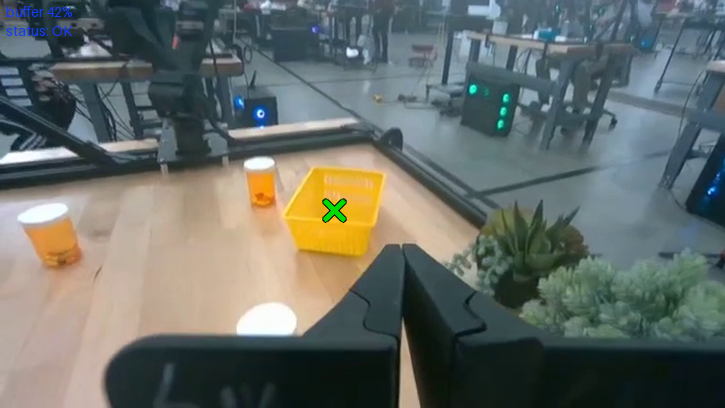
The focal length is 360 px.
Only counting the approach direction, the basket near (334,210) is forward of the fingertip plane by 42.1 centimeters.
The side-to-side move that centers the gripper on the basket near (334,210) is 5.1 centimeters to the left.
